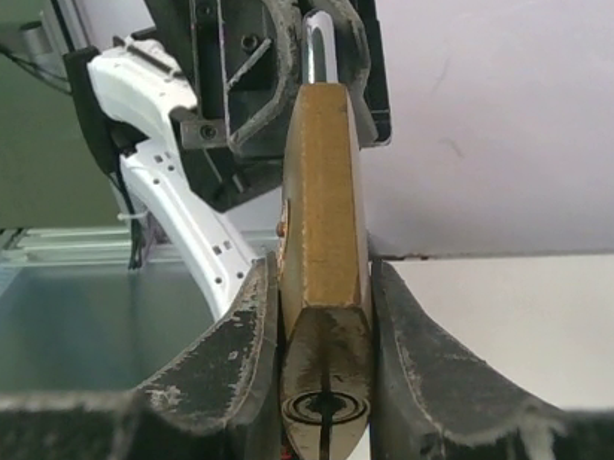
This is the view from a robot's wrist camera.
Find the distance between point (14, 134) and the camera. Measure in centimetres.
About 119.9 centimetres.

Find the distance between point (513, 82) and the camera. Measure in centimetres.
About 69.7 centimetres.

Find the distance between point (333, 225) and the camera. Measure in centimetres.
About 10.1 centimetres.

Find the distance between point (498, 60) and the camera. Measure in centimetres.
About 68.6 centimetres.

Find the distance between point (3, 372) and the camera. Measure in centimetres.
About 73.9 centimetres.

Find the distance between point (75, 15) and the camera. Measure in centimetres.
About 70.3 centimetres.

